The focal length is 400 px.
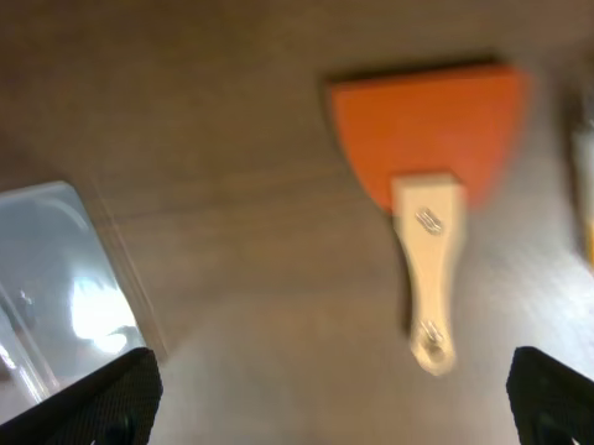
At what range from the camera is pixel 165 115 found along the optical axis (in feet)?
0.838

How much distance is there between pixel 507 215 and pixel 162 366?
280 millimetres

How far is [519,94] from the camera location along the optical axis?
0.196 m

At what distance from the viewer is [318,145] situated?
9.47 inches

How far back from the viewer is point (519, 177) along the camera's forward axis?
0.221 meters

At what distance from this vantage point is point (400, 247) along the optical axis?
25.1cm

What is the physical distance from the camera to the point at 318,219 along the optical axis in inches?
10.11

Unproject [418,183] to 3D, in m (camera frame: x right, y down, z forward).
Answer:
(0.068, -0.022, 0.219)

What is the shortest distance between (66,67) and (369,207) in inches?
8.15

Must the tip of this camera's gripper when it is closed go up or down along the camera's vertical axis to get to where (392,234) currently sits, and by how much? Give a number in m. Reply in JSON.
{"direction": "up", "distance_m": 0.027}

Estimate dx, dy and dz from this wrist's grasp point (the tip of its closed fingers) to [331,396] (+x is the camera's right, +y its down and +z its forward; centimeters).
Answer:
(1.9, 9.8, 21.1)

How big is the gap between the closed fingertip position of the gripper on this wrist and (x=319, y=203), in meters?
0.165

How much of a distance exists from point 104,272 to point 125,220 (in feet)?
0.161

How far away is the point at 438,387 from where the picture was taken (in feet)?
0.927

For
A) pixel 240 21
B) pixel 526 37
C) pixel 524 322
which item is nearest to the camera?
pixel 526 37

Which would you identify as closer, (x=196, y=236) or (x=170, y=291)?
(x=196, y=236)

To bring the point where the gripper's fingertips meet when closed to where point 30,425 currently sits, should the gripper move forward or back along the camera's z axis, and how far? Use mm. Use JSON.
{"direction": "back", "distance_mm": 32}

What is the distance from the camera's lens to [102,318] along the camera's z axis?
32.5 centimetres

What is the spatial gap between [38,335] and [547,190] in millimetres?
394

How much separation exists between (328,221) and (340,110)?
0.072 meters

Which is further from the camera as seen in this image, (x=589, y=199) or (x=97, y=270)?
(x=97, y=270)

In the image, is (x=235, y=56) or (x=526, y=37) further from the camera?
(x=235, y=56)

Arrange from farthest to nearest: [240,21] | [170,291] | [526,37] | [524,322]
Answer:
[170,291]
[524,322]
[240,21]
[526,37]

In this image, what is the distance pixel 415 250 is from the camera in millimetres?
234

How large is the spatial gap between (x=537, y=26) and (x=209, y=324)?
0.920ft

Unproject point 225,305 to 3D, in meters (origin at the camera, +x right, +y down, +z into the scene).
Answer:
(-0.051, 0.061, 0.296)

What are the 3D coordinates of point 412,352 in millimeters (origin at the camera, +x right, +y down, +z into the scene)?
(82, 92, 276)
